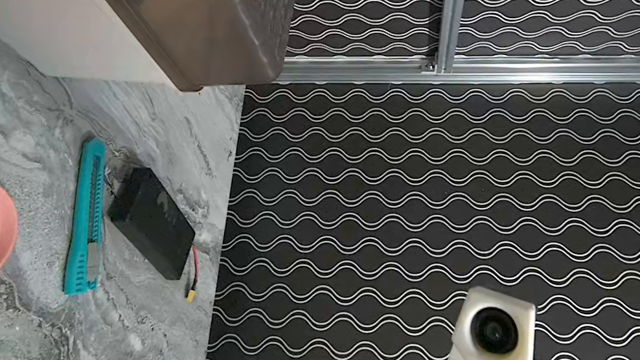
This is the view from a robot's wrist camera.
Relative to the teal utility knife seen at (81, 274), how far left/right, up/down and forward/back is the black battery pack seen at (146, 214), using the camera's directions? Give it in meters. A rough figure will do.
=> right by 0.02, up by 0.05, forward by 0.08
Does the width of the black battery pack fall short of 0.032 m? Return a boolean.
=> False
